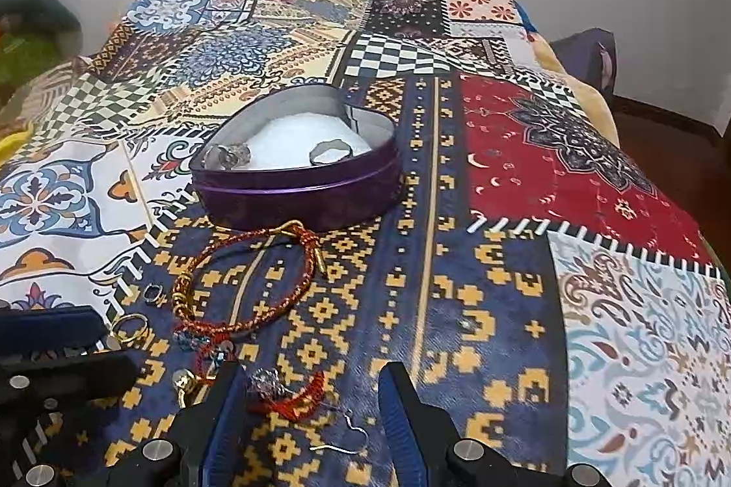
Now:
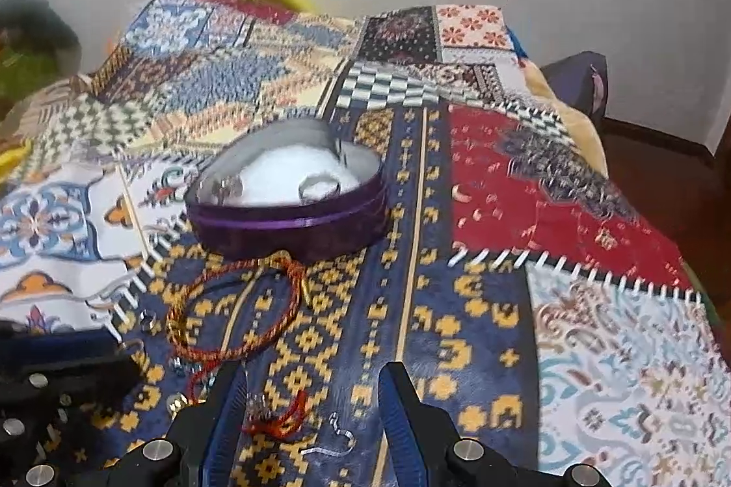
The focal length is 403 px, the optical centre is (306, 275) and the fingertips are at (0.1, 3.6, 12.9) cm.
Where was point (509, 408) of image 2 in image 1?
[536, 381]
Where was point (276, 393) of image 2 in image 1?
[289, 367]
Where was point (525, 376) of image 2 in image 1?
[552, 348]
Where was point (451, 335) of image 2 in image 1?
[474, 304]
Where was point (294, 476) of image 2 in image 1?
[310, 457]
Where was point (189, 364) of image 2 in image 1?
[196, 337]
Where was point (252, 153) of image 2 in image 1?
[259, 123]
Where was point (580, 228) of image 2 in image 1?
[599, 198]
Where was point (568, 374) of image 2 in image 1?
[596, 346]
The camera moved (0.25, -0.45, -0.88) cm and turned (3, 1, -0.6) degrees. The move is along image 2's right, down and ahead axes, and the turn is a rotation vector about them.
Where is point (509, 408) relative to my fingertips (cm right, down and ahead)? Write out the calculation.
Match in image 1: (536, 381)
Lens distortion: too large to triangulate
Depth ≈ 11.9 cm
Right of the camera ≈ 6.9 cm
Down from the camera ≈ 4.5 cm
Offset = (right, down, depth) - fingertips = (6.9, 4.5, 11.9) - (0.1, 3.6, 12.9) = (6.8, 0.9, -1.0) cm
Between the fingers? no
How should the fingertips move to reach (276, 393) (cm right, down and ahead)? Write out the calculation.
Match in image 1: (289, 367)
Lens distortion: small
With the camera's turn undone = (289, 367) rotated by (-3, -1, 0.6) degrees = (281, 389)
Parallax in x = 281 - 276 = 5 px, too small to triangulate
Depth ≈ 14.6 cm
Right of the camera = (x - centre x) · depth / focal length = (276 - 306) · 14.6 / 403 = -1.1 cm
Down from the camera = (y - centre y) · depth / focal length = (393 - 275) · 14.6 / 403 = 4.3 cm
Offset = (right, down, depth) - fingertips = (-1.1, 4.3, 14.6) - (0.1, 3.6, 12.9) = (-1.2, 0.7, 1.7) cm
Between the fingers? maybe
